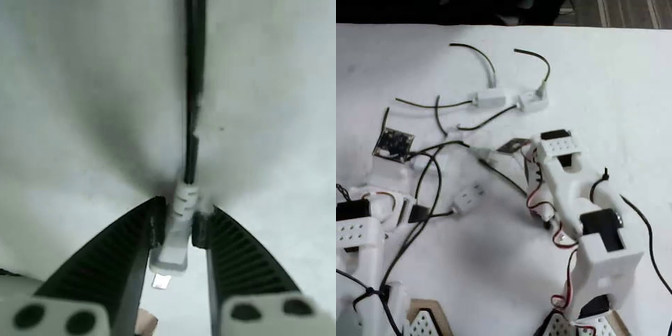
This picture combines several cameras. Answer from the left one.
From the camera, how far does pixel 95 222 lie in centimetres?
16.5

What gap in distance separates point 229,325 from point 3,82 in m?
0.109

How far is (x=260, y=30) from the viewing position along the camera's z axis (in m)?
0.086

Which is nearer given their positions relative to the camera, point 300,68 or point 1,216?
point 300,68

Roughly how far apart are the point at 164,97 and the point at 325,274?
0.115 meters

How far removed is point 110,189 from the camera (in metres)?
0.145

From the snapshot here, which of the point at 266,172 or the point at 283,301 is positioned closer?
the point at 283,301

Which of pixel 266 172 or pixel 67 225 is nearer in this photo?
pixel 266 172

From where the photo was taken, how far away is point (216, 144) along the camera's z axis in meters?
0.116

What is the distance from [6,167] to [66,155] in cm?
3.6

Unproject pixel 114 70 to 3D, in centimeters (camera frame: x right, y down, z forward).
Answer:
(-1.7, -3.1, 10.3)

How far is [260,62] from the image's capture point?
0.092 metres

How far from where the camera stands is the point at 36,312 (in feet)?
0.246

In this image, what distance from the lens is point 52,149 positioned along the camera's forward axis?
13.5 cm

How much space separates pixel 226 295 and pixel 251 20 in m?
0.073

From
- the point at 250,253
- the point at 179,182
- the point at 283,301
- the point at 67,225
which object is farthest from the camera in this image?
the point at 67,225

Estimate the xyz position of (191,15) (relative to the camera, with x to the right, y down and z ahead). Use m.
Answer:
(0.007, -0.042, 0.086)

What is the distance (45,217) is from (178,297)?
9.9cm

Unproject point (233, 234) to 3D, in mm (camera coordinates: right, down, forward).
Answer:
(23, 23, 110)

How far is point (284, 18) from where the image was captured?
0.082 metres

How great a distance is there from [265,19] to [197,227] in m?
0.077

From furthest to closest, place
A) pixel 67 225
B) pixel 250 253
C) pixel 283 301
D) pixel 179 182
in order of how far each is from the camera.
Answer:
pixel 67 225 → pixel 179 182 → pixel 250 253 → pixel 283 301

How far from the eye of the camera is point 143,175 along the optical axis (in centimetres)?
13.4
